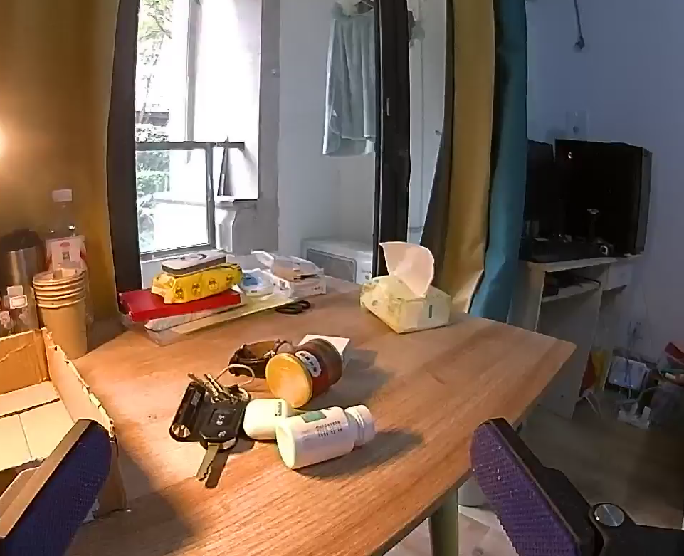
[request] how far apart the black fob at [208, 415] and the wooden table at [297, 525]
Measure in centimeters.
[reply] 15.4 centimeters
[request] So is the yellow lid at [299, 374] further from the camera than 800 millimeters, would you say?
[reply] Nope
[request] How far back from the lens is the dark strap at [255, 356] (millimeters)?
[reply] 533 millimeters
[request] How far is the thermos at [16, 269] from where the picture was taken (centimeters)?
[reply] 50.1 centimeters
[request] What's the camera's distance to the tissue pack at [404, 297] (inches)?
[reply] 25.0 inches
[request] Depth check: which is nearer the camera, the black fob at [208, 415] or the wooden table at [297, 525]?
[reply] The wooden table
